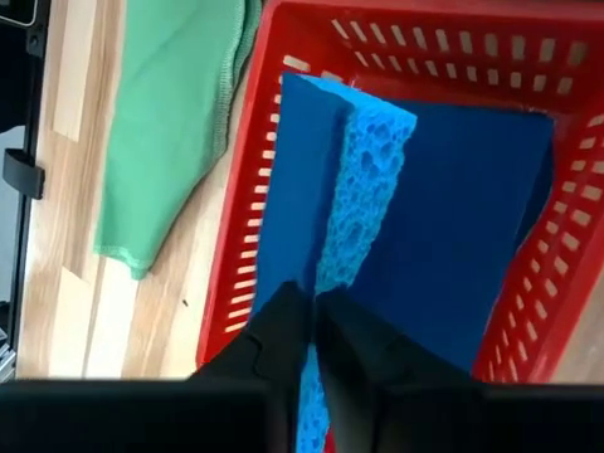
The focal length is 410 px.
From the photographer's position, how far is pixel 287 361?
65 mm

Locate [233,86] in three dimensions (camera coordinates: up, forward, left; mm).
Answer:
(72, 208, 36)

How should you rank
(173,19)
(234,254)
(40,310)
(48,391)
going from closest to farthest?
(48,391) < (234,254) < (173,19) < (40,310)

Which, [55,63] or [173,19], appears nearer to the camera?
[173,19]

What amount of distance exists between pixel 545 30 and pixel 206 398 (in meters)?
0.120

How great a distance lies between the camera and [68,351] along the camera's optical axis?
0.320 meters

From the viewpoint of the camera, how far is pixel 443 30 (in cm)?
12.3

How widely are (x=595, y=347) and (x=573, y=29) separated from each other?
0.365 feet

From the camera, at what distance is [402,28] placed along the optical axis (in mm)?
129

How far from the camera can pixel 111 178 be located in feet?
0.836

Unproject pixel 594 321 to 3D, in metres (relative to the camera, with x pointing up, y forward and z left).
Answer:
(-0.034, 0.153, -0.104)

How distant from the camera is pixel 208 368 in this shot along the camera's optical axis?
2.43 inches

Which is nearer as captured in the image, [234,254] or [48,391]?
[48,391]

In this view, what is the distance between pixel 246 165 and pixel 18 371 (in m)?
0.367

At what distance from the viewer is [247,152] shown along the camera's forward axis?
0.151 meters

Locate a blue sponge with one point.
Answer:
(365,189)

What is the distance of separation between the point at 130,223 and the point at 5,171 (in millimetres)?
166

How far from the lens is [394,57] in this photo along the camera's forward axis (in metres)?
0.154
